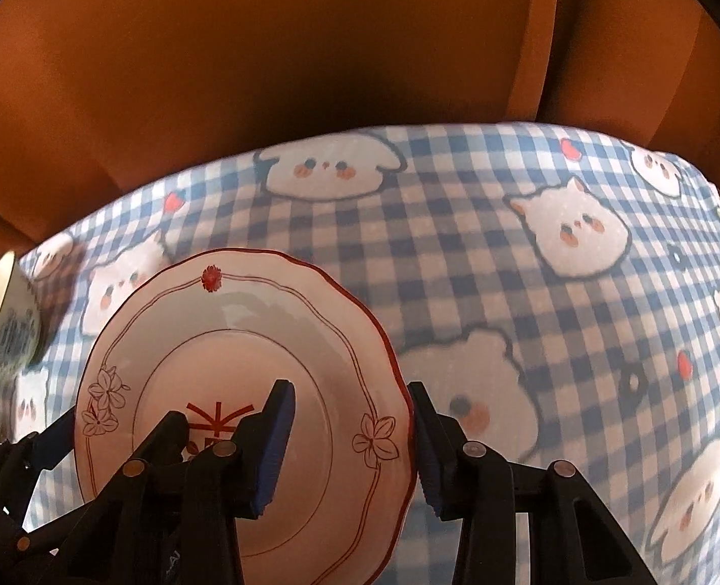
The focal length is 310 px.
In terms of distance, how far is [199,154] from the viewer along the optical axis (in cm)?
22.6

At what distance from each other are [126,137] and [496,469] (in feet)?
1.04

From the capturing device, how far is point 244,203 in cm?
20.6

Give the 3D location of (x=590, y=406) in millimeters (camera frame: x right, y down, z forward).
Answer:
(122, 57, 121)

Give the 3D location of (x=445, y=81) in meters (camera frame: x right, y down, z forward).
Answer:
(0.065, -0.159, 0.187)

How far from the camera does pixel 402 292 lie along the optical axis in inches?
6.36

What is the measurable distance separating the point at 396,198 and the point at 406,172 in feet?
0.09

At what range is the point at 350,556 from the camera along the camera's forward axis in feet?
0.24

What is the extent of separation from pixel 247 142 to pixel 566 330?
0.27m

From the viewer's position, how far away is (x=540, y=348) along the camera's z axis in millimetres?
140

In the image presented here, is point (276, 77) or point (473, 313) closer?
point (473, 313)

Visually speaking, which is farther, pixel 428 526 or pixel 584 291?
pixel 584 291

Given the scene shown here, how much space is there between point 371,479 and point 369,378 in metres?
0.04

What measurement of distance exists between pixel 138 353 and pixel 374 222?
154mm

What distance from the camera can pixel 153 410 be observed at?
0.13 meters

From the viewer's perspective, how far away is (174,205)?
0.714 ft

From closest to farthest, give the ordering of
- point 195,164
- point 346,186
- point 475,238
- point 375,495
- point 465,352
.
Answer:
1. point 375,495
2. point 465,352
3. point 475,238
4. point 346,186
5. point 195,164

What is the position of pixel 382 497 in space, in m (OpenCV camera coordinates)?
(0.008, 0.065, 0.083)

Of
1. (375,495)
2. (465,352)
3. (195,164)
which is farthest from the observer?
(195,164)

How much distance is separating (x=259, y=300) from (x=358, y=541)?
0.10 meters

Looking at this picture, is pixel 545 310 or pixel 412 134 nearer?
pixel 545 310

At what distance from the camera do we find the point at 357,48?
16.6 cm

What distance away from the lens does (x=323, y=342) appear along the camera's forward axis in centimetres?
11.9
